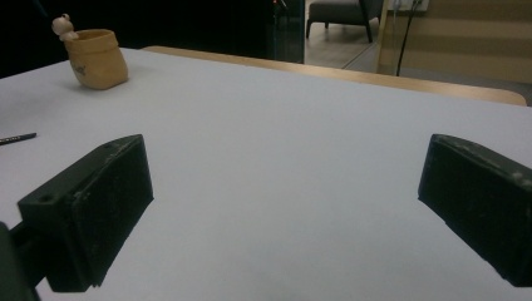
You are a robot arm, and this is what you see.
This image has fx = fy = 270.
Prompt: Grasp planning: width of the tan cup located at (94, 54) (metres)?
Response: 0.07 metres

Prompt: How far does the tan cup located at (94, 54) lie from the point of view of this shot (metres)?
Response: 0.40 metres

